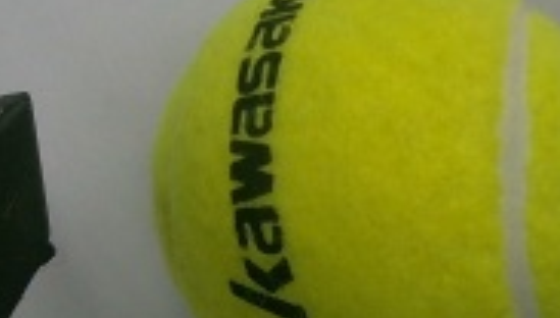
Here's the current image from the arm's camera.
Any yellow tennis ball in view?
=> Yes.
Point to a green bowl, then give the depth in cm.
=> Not found.
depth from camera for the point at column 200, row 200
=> 7.8 cm.
